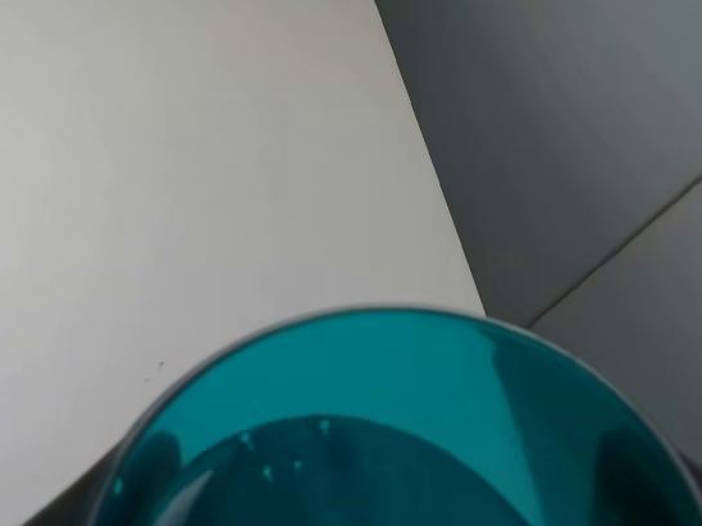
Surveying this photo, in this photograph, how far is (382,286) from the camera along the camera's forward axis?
0.368m

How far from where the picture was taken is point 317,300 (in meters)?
0.344

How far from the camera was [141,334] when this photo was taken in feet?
0.972

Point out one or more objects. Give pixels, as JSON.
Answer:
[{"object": "teal cup", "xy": [397, 451]}]

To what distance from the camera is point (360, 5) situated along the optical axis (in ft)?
1.626
